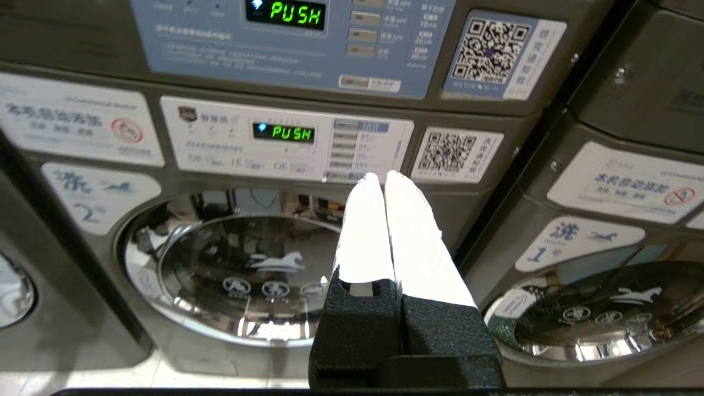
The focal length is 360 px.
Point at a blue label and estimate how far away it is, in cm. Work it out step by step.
Location: (367, 55)
Edges: (144, 49), (439, 49)
Size in pixels = 439 − 144 = 295 px
True size ≈ 28.0 cm
Distance from the camera = focal length × true size / size in pixels = 360 × 28.0 / 295 = 34.2 cm
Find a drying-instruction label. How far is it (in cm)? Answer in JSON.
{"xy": [614, 182], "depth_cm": 46.9}
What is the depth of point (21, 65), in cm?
35.2
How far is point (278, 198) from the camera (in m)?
0.506
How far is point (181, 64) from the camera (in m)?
0.347
